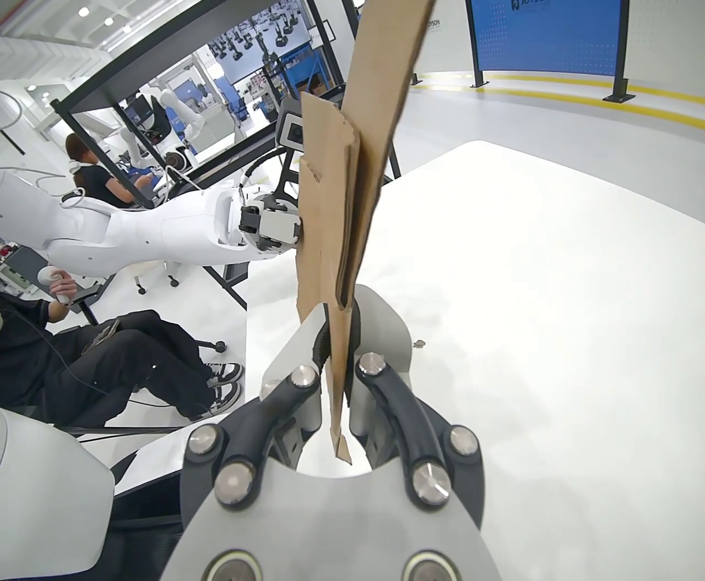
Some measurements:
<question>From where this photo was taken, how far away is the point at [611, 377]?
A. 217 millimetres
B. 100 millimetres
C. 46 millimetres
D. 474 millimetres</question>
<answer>A</answer>
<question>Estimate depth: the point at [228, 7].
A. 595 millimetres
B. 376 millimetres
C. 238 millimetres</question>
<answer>A</answer>
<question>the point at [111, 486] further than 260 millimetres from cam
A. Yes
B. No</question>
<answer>A</answer>
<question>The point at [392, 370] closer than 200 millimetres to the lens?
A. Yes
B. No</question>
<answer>A</answer>
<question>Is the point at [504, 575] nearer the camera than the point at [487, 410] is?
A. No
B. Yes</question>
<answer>B</answer>
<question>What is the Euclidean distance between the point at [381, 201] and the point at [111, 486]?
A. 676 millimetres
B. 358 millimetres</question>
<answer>A</answer>
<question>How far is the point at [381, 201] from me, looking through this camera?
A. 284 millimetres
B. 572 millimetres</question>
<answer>B</answer>
